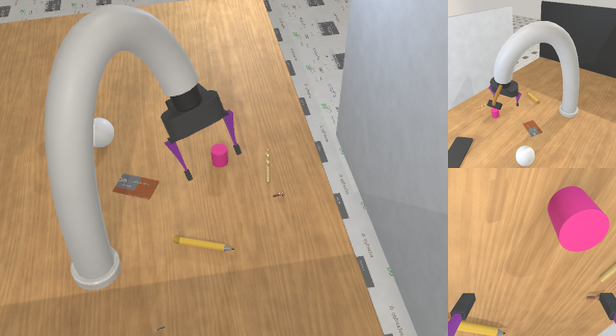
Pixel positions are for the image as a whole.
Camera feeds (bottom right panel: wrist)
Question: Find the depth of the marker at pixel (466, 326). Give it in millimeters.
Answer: Roughly 241 mm from the viewpoint.

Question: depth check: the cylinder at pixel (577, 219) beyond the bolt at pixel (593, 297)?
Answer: no

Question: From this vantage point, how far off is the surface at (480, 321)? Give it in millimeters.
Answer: Close to 255 mm.

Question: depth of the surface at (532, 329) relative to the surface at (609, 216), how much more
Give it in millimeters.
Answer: Just about 149 mm.

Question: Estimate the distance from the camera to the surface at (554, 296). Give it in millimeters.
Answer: Close to 235 mm.

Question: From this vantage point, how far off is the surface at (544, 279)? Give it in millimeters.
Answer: Somewhere near 205 mm.

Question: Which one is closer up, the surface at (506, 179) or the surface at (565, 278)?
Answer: It looks like the surface at (506, 179) is nearer.

